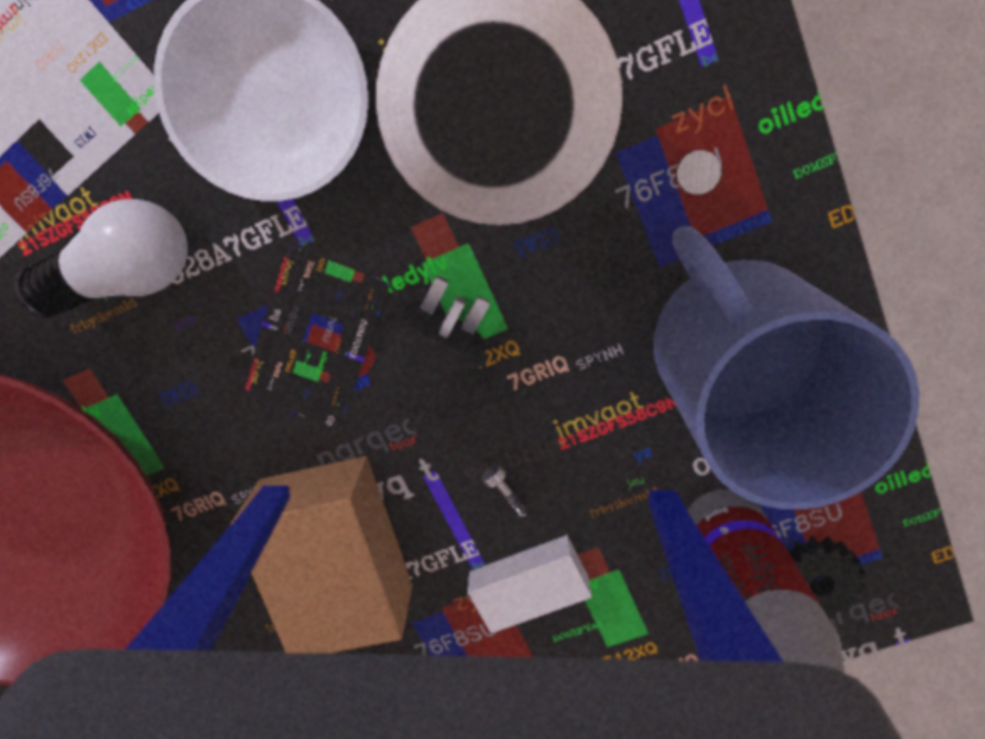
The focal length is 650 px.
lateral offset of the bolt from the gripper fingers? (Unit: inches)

Maybe 0.2 in to the right.

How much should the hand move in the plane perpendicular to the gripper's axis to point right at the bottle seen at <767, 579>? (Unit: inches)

Slide 4.9 in to the right and 4.1 in down.

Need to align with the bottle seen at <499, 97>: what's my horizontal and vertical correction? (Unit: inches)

Go 0.3 in to the right and 3.9 in up.

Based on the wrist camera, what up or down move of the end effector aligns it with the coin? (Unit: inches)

Approximately 2.6 in up.

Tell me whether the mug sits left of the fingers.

no

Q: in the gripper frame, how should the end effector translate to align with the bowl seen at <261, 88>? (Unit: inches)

Shift it 4.0 in to the left and 4.0 in up.

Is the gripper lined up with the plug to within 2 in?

yes

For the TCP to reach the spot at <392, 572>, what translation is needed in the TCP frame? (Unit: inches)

To get to the spot at <392, 572>: 1.9 in to the left, 5.6 in down and 5.4 in forward.

